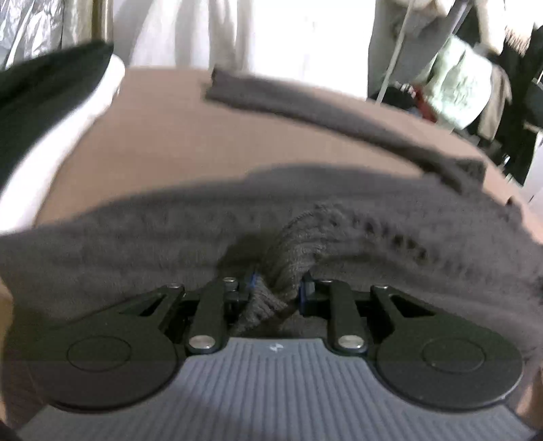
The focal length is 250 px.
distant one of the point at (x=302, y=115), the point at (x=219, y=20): The point at (x=219, y=20)
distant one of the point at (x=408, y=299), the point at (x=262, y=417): The point at (x=408, y=299)
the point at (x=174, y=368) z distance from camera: 5.1 cm
